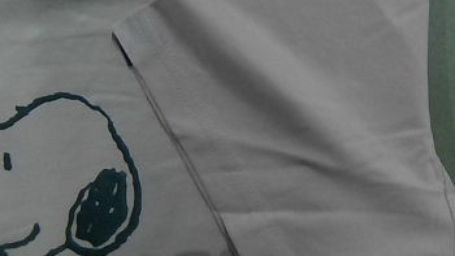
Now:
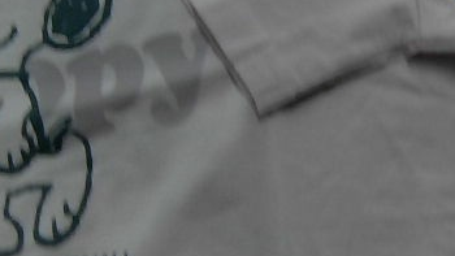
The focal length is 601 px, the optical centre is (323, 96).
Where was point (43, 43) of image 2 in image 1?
[66, 246]
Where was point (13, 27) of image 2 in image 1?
[36, 225]
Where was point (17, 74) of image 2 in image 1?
out of view
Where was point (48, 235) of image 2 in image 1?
out of view
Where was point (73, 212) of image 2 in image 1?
out of view
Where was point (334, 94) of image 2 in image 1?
out of view
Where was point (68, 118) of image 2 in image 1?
out of view
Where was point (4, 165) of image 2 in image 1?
out of view
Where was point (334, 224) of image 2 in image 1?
out of view
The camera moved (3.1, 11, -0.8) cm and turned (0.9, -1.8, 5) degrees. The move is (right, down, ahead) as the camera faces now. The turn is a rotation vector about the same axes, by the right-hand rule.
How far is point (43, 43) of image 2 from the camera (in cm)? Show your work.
Same point in image 1: (66, 246)
Lens distortion: small
Without the rotation = (66, 246) rotated by (-0.9, 1.8, -5) degrees = (101, 275)
Parallax in y = 275 - 43 = 232 px
Pixels from centre = 275 - 96 = 179 px
Depth = (focal length × move down - pixels from centre × move ahead) / parallax = (601 × 11 - 179 × (-0.8)) / 232 = (6611 - (-143.2)) / 232 = 6754.2 / 232 = 29.1 cm
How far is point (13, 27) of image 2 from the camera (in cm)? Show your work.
Same point in image 1: (36, 225)
Lens distortion: small
Without the rotation = (36, 225) rotated by (-0.9, 1.8, -5) degrees = (70, 257)
Parallax in y = 257 - 27 = 230 px
Pixels from centre = 257 - 96 = 161 px
Depth = (focal length × move down - pixels from centre × move ahead) / parallax = (601 × 11 - 161 × (-0.8)) / 230 = (6611 - (-128.8)) / 230 = 6739.8 / 230 = 29.3 cm
